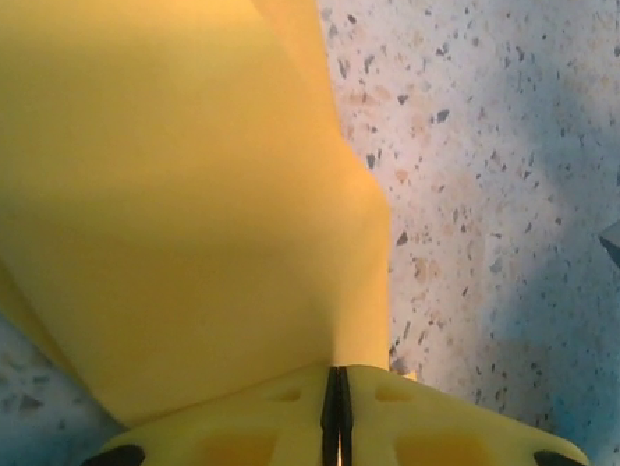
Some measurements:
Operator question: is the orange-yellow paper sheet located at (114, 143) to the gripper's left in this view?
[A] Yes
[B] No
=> A
